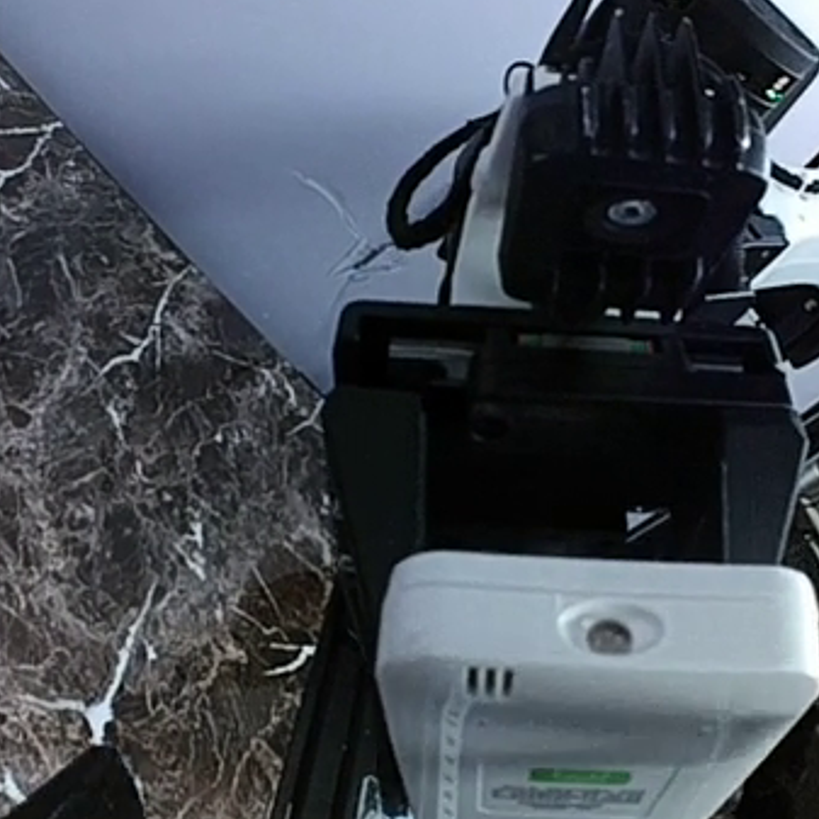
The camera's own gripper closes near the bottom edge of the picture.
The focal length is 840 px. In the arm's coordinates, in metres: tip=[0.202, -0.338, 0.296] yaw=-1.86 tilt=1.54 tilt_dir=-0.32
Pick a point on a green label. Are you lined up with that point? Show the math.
Green label: at (540, 774)
Spot straight below the gripper: below the image
Error right in the image ~ 0.017 m
Error up in the image ~ 0.013 m
Image right, in the arm's axes = (cos(yaw), sin(yaw)) = (cos(-1.86), sin(-1.86)) = (-0.285, -0.958)
Image up, in the arm's axes = (-sin(yaw), cos(yaw)) = (0.958, -0.285)
Move = error right * image right + error up * image up = 0.017 * (-0.285, -0.958) + 0.013 * (0.958, -0.285) = (0.008, -0.020) m
Target = tip + move = (0.202, -0.338) + (0.008, -0.020) = (0.210, -0.358) m
Distance to move = sqrt(0.008**2 + (-0.020)**2) = 0.022 m
Lined up (within 0.02 m)? 0.022 >= 0.02, so no
